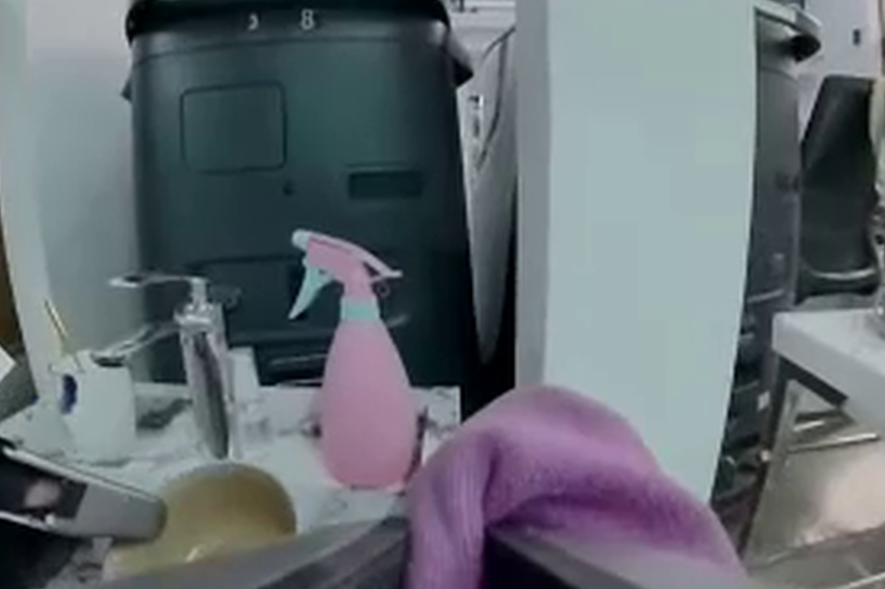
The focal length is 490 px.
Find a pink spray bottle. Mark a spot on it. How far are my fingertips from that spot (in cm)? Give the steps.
Where the fingertips would meet: at (417, 513), depth ≈ 10.7 cm
Pink spray bottle: at (368, 407), depth ≈ 37.8 cm
Forward = object depth - fingertip depth = 37.8 - 10.7 = 27.1 cm
Right of the fingertips ≈ -5.6 cm
Down from the fingertips ≈ 4.5 cm
Straight-line distance = sqrt(forward^2 + right^2 + down^2) = sqrt(27.1^2 + (-5.6)^2 + 4.5^2) = 28.0 cm
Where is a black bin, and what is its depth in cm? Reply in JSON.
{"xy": [291, 88], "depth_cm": 65.7}
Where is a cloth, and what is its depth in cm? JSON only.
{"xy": [548, 465], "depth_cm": 10.5}
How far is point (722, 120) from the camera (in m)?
0.41
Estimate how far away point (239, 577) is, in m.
0.07
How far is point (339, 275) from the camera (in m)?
0.38
